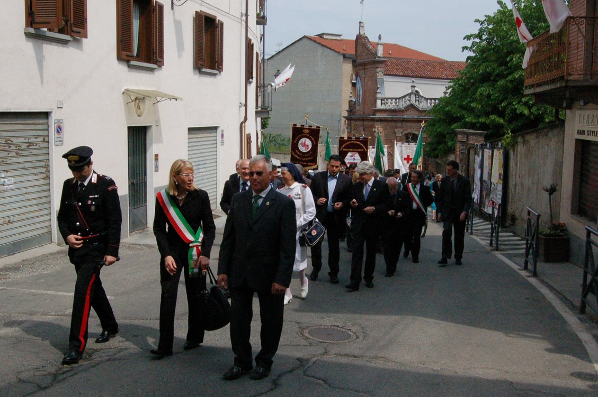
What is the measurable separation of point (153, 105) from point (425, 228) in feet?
22.6

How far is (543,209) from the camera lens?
57.1ft

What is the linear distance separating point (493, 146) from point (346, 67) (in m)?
41.1

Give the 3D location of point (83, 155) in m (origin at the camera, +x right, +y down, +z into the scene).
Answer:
(-1.88, -0.37, 5.98)

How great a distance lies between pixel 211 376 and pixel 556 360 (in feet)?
11.0

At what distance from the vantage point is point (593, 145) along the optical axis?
14.0 meters

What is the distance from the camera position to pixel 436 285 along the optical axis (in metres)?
10.5

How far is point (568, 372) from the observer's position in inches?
245

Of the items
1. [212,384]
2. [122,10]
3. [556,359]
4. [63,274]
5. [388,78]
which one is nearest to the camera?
[212,384]

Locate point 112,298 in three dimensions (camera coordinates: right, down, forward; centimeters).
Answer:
(-232, 125, 858)

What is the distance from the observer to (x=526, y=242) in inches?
492

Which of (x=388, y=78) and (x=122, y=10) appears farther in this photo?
(x=388, y=78)

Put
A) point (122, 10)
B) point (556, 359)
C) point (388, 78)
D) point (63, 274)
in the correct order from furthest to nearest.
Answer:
point (388, 78), point (122, 10), point (63, 274), point (556, 359)

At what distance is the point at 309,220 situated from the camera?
353 inches

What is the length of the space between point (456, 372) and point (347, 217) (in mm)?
7000

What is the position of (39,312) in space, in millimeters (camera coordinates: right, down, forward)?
(-2833, 1251, 7535)

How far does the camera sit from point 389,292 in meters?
9.73

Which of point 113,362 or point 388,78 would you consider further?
point 388,78

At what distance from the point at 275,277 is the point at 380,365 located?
1.47 m

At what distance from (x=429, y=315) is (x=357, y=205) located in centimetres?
227

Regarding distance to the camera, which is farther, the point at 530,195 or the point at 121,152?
the point at 530,195

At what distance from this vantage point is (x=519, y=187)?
20.0 m

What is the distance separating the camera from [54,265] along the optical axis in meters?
10.9
